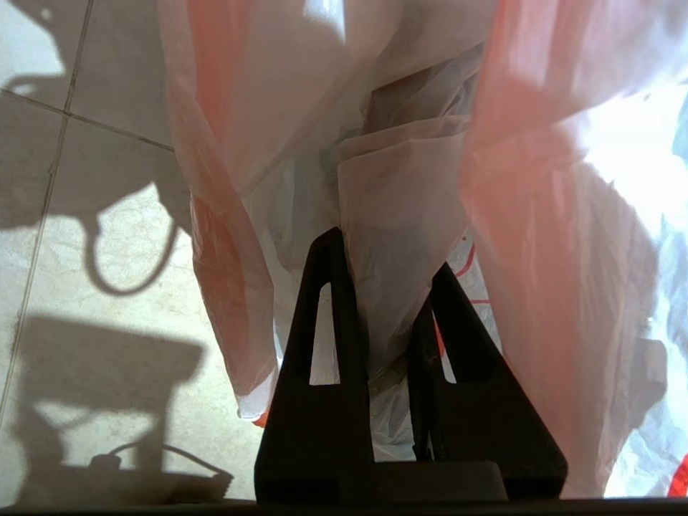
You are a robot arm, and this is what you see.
Measured from the camera, the spot at pixel (x=59, y=330) is 38.8 centimetres away.
The spot at pixel (x=6, y=24) sits 29.6 centimetres from the camera.
The distance from the camera to the spot at pixel (x=133, y=171) comes out to 35.6 centimetres.
The spot at pixel (x=3, y=491) is at a depth of 43.3 centimetres.
Measured point to point, the spot at pixel (x=60, y=409) and the spot at pixel (x=105, y=443) are 5.8 centimetres apart.
The spot at pixel (x=132, y=149) and the spot at pixel (x=3, y=491) are 36.2 centimetres apart.
